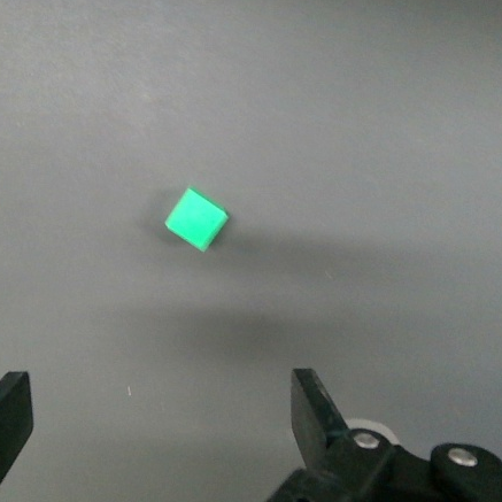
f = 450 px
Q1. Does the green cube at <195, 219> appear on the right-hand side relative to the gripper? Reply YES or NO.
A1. YES

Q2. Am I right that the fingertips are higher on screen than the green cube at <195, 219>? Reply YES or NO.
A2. NO

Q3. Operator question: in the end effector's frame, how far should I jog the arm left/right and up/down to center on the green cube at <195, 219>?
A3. right: 14 millimeters and up: 54 millimeters

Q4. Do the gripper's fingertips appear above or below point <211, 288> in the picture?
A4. below

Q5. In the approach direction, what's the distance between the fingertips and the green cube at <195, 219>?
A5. 195 millimeters

